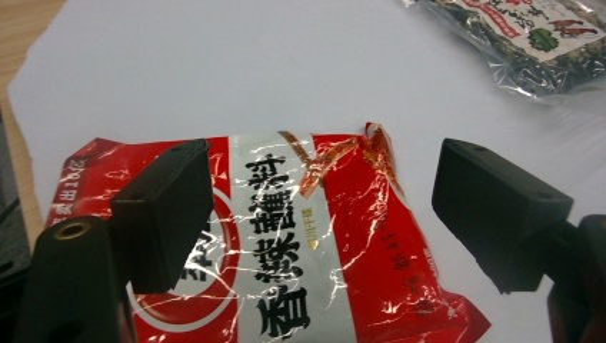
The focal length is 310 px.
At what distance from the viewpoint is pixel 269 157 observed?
209mm

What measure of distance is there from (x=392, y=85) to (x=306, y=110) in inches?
3.10

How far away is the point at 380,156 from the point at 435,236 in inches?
2.38

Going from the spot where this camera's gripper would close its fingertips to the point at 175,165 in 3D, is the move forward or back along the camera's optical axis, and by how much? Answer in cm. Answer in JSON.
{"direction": "back", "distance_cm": 2.1}

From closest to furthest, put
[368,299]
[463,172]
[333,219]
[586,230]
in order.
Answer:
[586,230] < [463,172] < [368,299] < [333,219]

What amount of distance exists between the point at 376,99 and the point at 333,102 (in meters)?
0.035

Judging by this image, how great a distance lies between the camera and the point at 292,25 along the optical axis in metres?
0.295

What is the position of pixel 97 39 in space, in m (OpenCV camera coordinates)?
(-0.182, -0.118, 0.273)

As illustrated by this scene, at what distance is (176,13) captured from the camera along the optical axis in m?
0.296

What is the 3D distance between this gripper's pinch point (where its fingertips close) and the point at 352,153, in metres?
0.096

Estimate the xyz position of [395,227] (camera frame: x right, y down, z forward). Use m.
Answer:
(0.050, 0.031, 0.168)

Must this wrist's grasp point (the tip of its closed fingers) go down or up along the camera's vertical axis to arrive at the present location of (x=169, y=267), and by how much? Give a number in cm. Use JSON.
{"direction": "down", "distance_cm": 2.9}

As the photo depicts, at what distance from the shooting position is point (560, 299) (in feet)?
0.212

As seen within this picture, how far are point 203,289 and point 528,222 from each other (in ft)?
0.496

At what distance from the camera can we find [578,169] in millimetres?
224

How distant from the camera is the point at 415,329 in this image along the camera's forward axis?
0.150 metres

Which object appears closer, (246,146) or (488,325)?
(488,325)

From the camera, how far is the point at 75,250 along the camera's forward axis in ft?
0.205

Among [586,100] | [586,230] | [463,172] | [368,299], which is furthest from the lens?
[586,100]

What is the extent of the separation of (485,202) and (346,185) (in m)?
0.108

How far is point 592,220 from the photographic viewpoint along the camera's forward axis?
2.67 inches

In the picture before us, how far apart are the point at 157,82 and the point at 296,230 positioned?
0.170 m

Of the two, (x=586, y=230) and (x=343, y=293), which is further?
(x=343, y=293)

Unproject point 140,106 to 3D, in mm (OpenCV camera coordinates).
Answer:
(-124, -50, 235)

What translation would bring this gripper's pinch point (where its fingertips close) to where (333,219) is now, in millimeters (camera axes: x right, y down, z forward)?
(13, 32, 71)

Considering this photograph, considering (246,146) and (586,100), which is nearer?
(246,146)

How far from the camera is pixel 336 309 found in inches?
6.01
